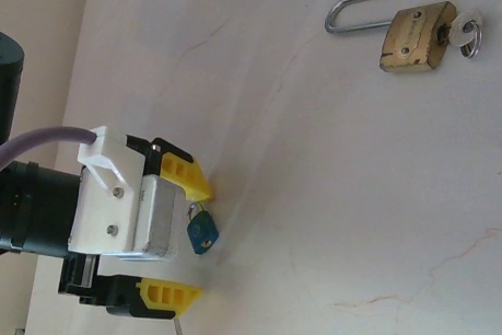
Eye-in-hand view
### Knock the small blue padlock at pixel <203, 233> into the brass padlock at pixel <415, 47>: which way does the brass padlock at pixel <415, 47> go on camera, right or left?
Right

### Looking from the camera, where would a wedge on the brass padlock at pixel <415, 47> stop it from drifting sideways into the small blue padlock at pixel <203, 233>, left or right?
Left

